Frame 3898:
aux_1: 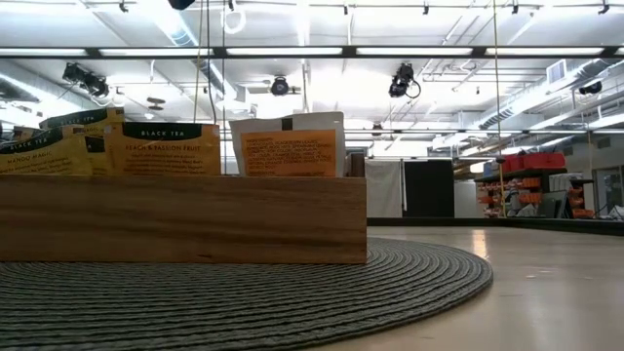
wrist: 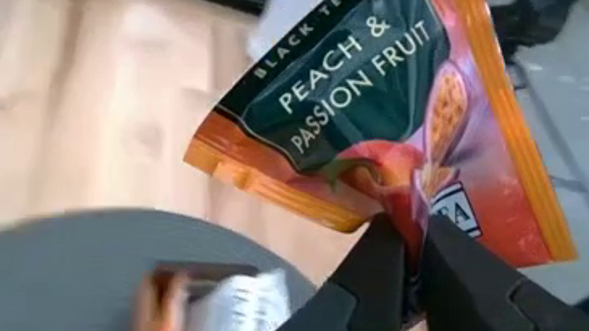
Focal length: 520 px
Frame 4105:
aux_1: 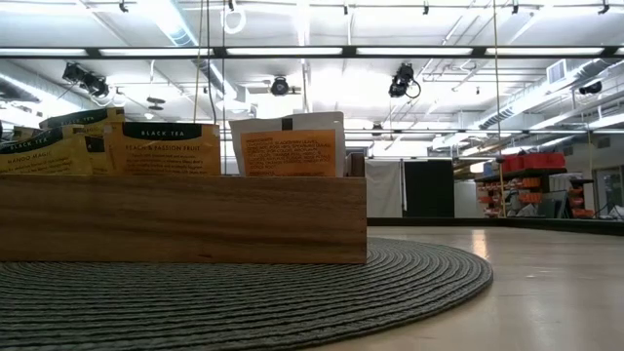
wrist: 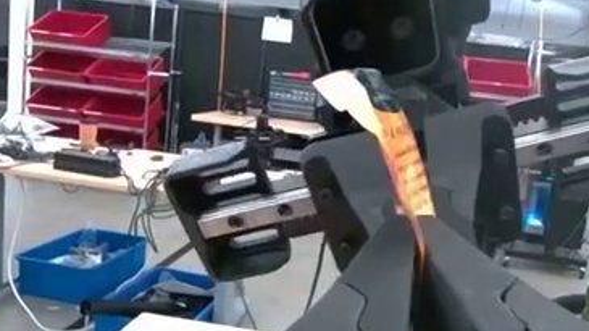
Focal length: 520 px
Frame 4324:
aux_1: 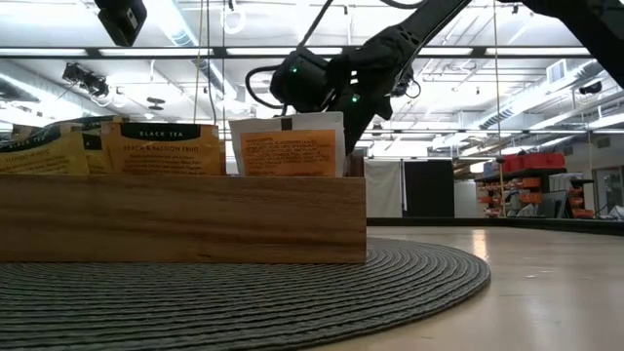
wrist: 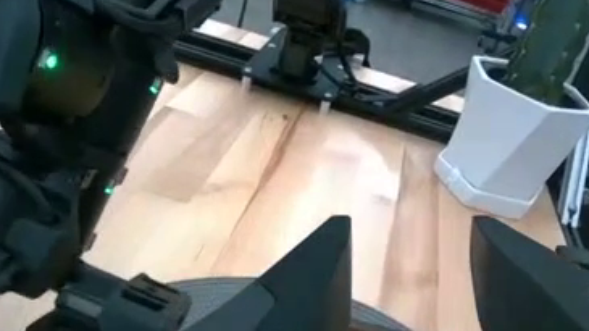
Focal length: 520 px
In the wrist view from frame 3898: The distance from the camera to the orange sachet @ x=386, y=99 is 0.092 m.
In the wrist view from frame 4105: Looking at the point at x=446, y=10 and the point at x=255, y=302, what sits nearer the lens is the point at x=446, y=10.
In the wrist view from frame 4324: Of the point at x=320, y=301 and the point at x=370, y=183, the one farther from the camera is the point at x=370, y=183.
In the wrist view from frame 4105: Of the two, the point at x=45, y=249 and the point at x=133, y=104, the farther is the point at x=133, y=104.
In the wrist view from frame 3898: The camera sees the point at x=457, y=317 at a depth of 0.072 m.
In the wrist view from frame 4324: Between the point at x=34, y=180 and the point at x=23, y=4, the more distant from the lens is the point at x=34, y=180.
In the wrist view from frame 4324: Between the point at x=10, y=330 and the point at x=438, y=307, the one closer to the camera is the point at x=10, y=330.
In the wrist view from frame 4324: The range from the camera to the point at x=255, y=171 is 0.538 m.
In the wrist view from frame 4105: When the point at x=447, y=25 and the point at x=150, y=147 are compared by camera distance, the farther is the point at x=150, y=147.
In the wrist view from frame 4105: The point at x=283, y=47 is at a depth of 4.886 m.
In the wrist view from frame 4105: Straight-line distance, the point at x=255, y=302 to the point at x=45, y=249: 1.176 m.
